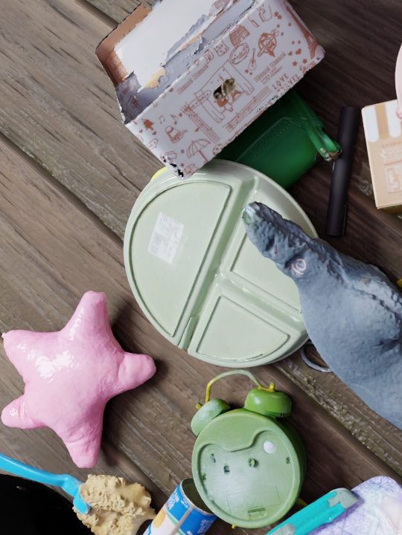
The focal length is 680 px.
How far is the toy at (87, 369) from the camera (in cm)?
78.2
